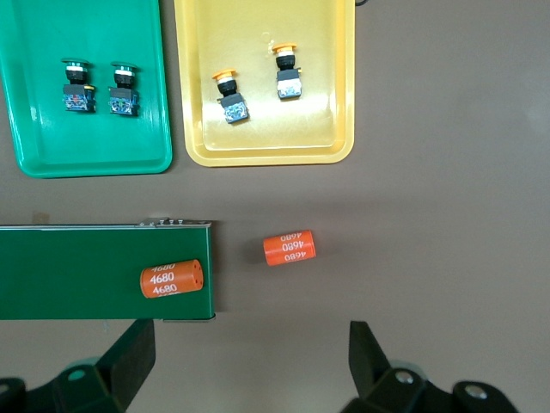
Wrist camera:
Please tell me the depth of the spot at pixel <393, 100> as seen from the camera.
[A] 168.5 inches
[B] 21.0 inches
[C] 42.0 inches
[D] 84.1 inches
[B]
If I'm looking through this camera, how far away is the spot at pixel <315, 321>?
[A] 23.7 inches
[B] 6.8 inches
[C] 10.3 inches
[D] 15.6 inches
[A]
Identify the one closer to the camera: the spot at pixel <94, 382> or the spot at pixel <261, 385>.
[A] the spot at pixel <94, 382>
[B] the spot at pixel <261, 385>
[A]
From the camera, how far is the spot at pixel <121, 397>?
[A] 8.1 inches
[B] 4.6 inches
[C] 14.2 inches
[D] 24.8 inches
[B]
